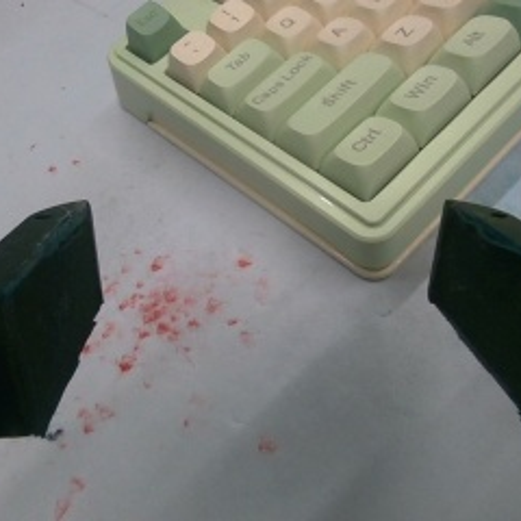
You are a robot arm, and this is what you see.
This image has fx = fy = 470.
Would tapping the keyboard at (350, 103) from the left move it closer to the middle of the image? No
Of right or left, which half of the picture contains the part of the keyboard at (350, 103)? Right
